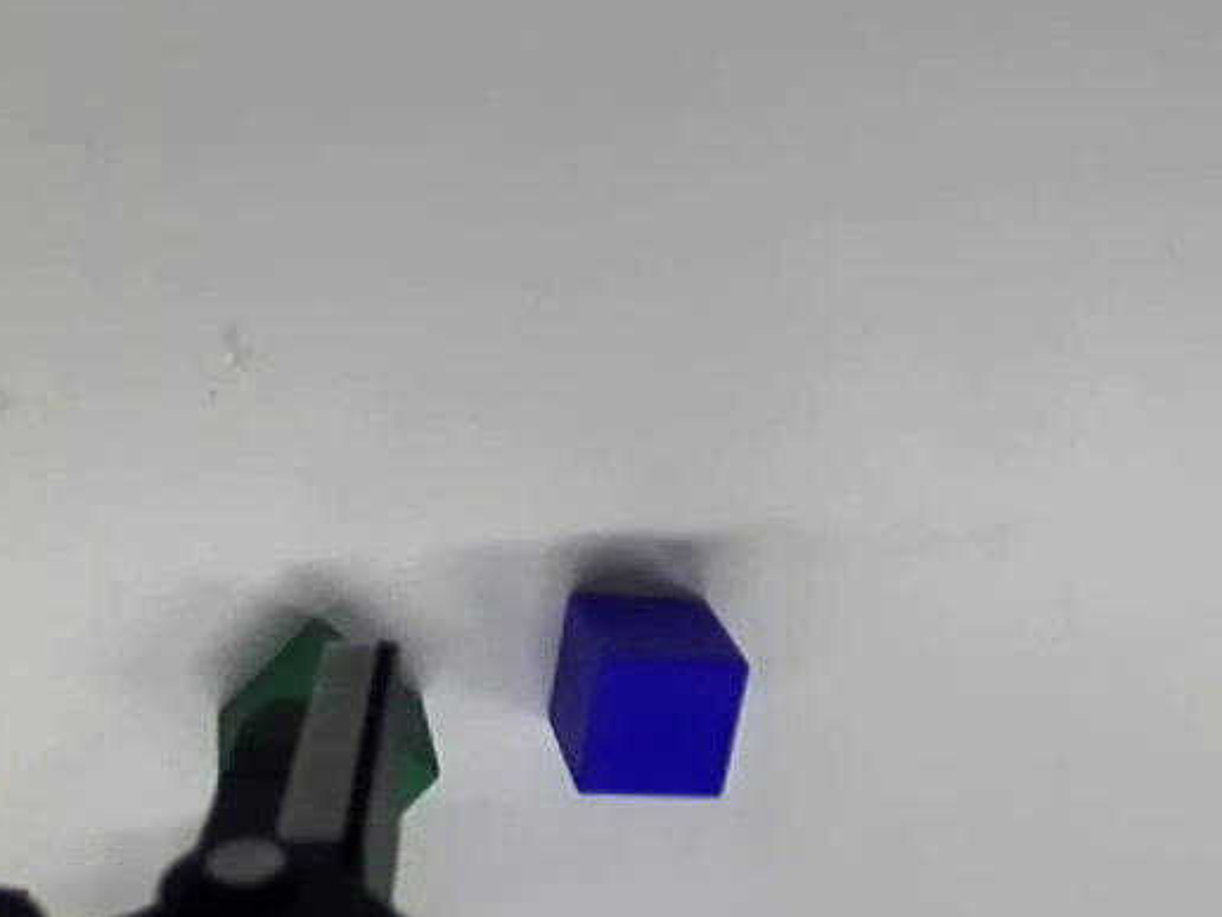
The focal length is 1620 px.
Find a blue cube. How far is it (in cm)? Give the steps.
Location: (650, 678)
Edges: (644, 795), (652, 596)
Apparent span = sqrt((652 - 644)^2 + (795 - 596)^2) = 199 px
True span ≈ 6.5 cm
Depth = focal length * true span / apparent span = 1620 * 6.5 / 199 = 52.9 cm
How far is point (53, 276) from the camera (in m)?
0.47
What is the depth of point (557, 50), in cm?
47.9
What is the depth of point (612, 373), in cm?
51.8
